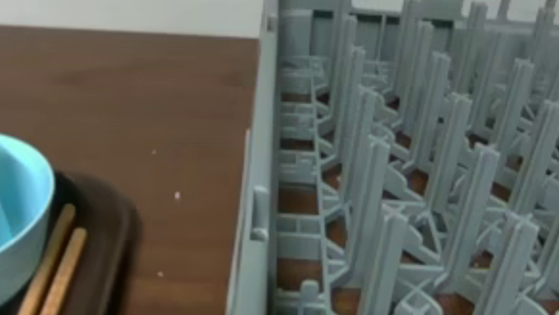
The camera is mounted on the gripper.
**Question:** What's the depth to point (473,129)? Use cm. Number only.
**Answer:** 46.7

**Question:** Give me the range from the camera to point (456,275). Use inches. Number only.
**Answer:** 12.9

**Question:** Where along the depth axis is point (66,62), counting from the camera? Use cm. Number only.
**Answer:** 54.0

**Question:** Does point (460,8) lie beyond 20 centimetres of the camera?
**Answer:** yes

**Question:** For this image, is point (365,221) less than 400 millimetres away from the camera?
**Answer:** yes

